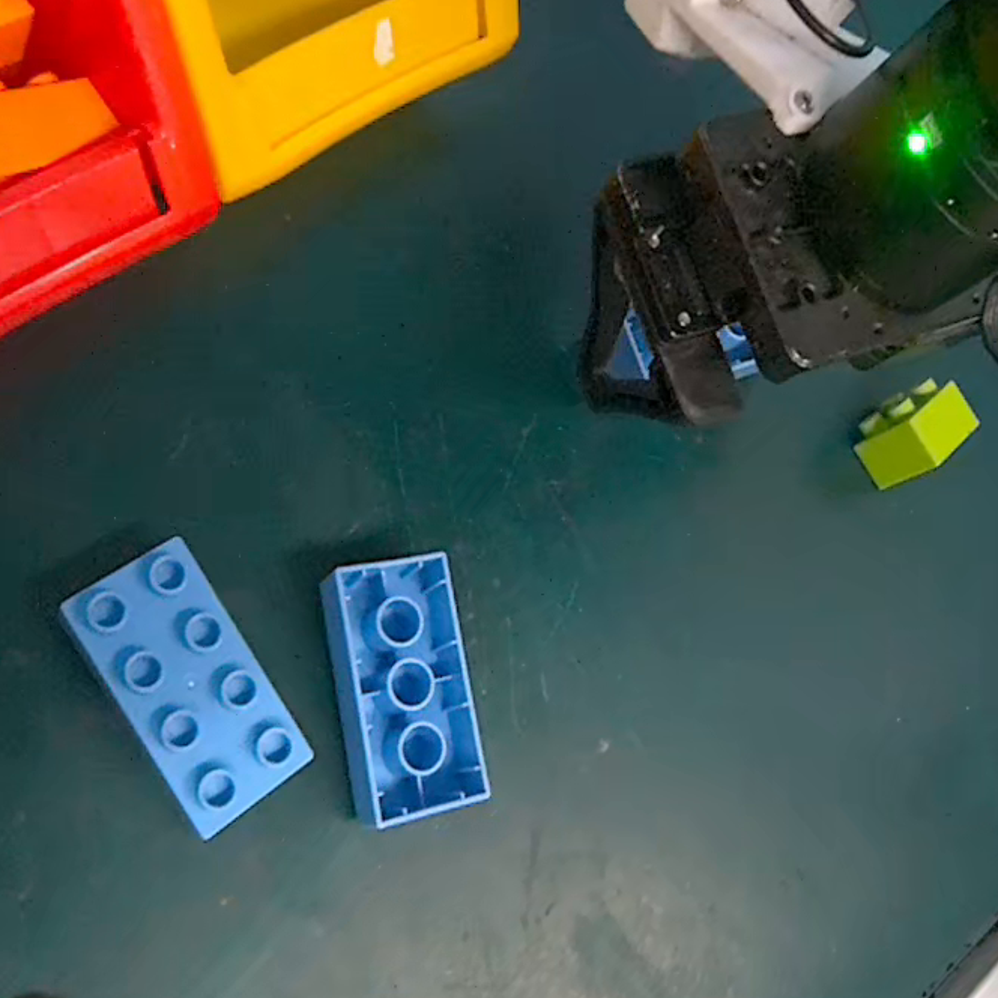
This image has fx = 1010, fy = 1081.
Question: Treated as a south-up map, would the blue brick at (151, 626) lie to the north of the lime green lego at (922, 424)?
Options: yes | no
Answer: yes

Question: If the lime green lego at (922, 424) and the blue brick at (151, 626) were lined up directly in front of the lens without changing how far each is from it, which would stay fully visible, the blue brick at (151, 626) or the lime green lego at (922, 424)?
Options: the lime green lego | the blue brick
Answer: the blue brick

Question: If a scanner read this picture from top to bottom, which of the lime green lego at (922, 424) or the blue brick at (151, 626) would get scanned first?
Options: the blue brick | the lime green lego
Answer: the lime green lego

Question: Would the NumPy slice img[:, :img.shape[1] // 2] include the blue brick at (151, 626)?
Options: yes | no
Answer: yes

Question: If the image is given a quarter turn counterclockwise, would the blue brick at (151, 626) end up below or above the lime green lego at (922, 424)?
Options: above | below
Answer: below

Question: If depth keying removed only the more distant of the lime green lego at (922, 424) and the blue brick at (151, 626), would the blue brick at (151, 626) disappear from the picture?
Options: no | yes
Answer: no

